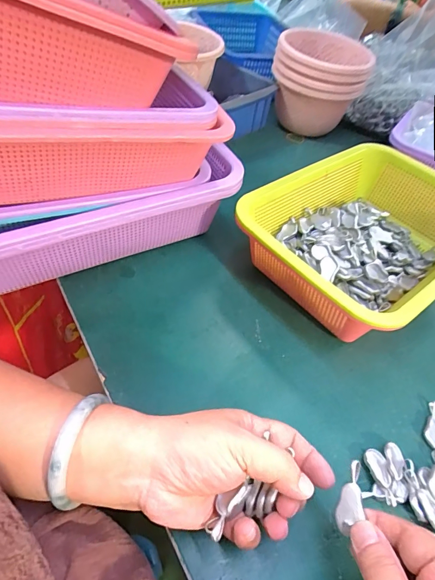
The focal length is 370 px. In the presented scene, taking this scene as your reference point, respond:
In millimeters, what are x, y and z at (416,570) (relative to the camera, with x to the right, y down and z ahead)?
(104, 146, 193)

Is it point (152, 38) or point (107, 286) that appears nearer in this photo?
point (152, 38)

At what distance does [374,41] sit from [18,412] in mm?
1073

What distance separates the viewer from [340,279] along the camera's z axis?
369mm

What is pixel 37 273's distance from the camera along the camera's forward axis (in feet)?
1.156

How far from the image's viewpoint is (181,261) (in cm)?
42.0

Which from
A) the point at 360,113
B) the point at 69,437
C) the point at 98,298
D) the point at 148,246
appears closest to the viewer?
the point at 69,437

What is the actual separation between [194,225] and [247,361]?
0.168 m

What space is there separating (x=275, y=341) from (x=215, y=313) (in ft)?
0.218

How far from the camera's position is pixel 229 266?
0.423 m

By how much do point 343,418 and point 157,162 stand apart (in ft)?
0.916

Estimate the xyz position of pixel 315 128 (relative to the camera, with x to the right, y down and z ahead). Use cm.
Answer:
(17.0, -27.8, 63.9)

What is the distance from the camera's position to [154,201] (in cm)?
34.6

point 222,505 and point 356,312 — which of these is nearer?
point 222,505

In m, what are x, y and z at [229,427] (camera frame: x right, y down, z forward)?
(0.007, 0.083, 0.223)

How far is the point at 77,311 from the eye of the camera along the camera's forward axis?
1.185 ft

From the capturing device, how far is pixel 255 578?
0.242 metres

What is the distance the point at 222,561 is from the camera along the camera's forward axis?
246 mm

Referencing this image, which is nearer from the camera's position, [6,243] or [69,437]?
[69,437]

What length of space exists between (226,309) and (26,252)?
0.191 m

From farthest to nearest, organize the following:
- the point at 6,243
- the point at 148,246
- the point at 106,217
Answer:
the point at 148,246 > the point at 106,217 > the point at 6,243

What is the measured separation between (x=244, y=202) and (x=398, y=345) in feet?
0.699

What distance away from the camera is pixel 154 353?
13.42 inches
